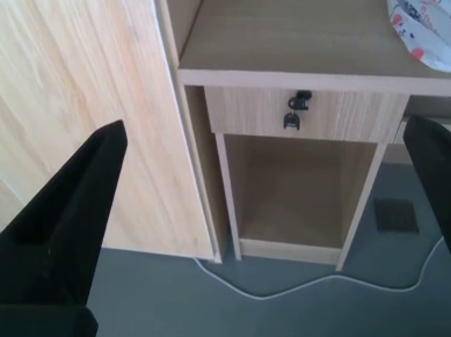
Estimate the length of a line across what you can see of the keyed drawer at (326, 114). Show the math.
Real span ≈ 27.9 cm
Edge pixels: (209, 109), (400, 118)
Span in pixels = √((400 - 209)² + (118 - 109)²) = 191 px
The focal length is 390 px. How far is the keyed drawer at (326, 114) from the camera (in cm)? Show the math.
Depth = focal length × real span / span in pixels = 390 × 27.9 / 191 = 57.0 cm
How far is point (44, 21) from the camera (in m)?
0.488
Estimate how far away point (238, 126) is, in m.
0.606
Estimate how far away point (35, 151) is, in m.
0.707
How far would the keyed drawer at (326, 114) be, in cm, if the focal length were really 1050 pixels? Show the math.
Depth = focal length × real span / span in pixels = 1050 × 27.9 / 191 = 153.4 cm
